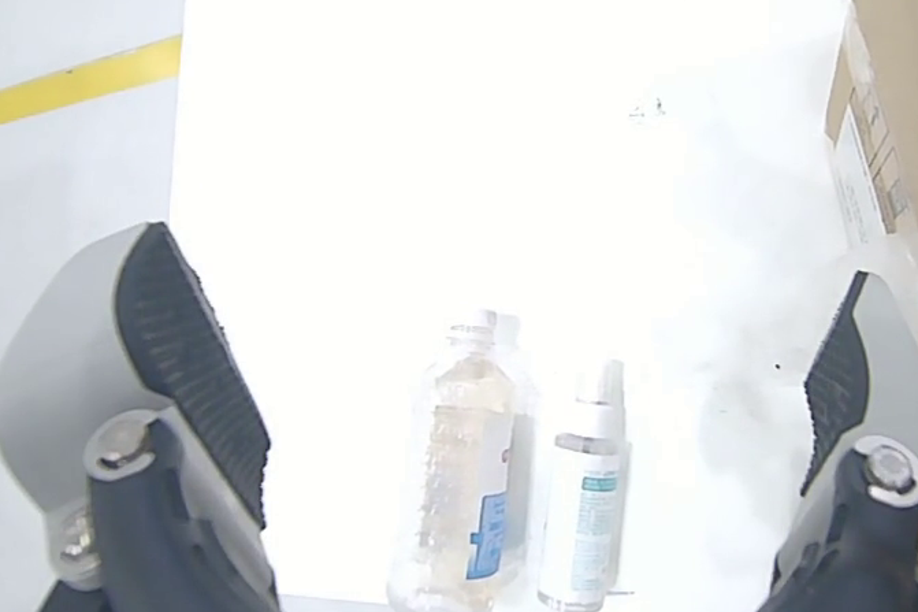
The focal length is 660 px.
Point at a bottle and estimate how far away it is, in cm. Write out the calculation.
Location: (453, 510)
Edges: (418, 459), (508, 475)
Span in the image = √((508 − 418)² + (475 − 459)²) = 91 px
Real span ≈ 5.8 cm
Distance = focal length × real span ÷ span in the image = 660 × 5.8 ÷ 91 = 42.1 cm
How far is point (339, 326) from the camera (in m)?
0.474
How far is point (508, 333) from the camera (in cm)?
42.5
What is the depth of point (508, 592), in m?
0.406
